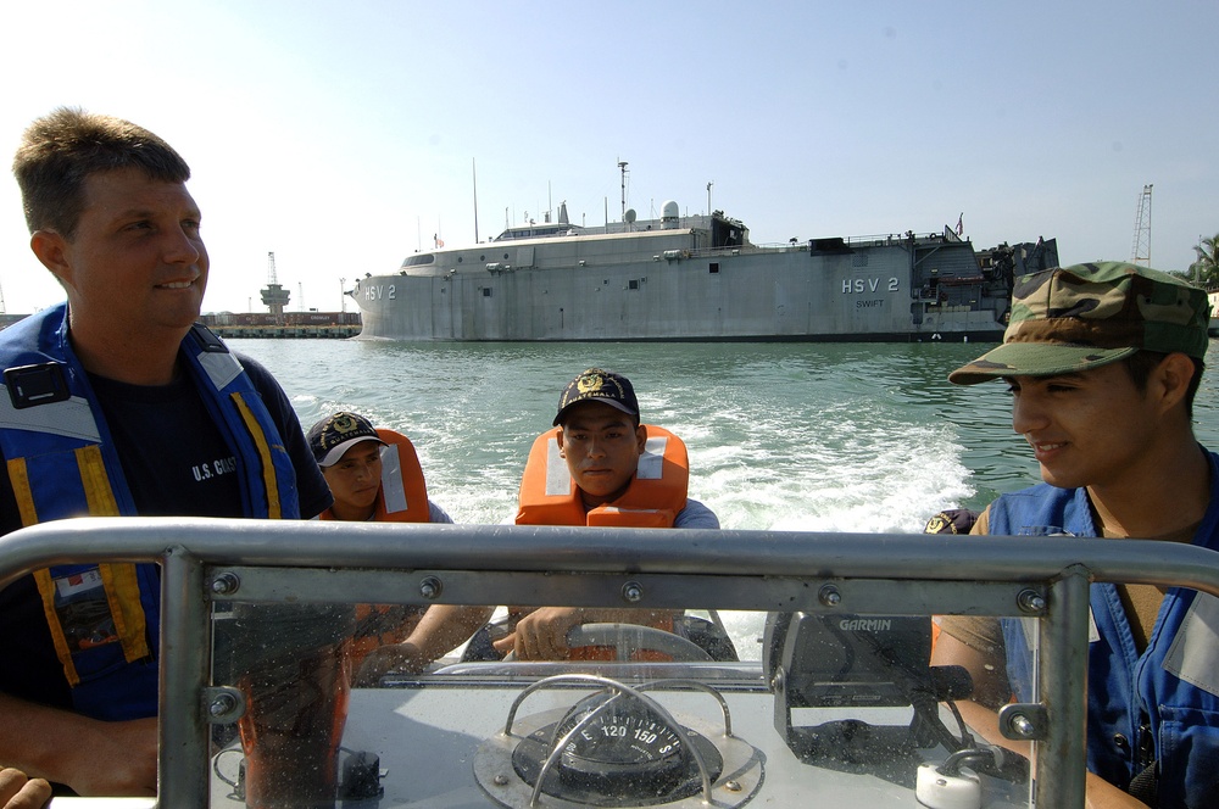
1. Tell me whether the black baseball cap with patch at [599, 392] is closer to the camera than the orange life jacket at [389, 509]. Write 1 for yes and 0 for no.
1
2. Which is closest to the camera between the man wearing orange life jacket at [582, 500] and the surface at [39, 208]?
surface at [39, 208]
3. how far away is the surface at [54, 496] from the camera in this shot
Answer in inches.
41.5
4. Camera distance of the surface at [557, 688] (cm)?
94.3
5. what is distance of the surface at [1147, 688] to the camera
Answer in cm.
101.6
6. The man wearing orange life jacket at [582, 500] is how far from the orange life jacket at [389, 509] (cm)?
53.4
